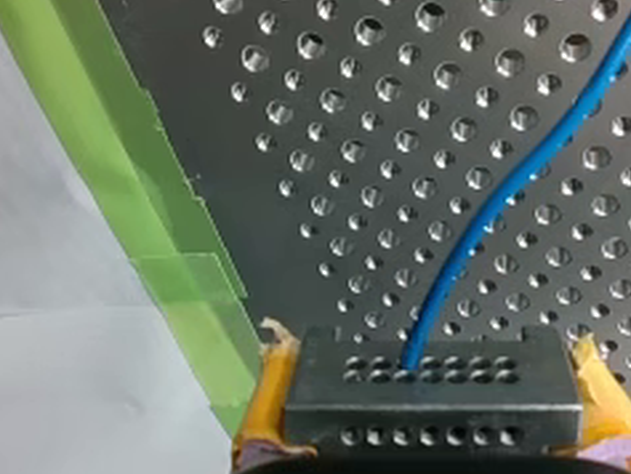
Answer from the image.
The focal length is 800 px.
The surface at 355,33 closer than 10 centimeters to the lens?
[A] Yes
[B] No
[B]

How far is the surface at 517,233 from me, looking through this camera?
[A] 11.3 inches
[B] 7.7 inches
[A]

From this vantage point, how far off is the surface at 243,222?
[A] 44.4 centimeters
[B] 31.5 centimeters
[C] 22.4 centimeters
[B]

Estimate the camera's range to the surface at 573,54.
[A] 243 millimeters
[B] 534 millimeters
[A]

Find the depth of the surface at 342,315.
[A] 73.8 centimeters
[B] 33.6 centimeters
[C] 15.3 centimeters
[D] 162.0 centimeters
[B]

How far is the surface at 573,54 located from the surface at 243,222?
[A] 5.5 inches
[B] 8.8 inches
[A]

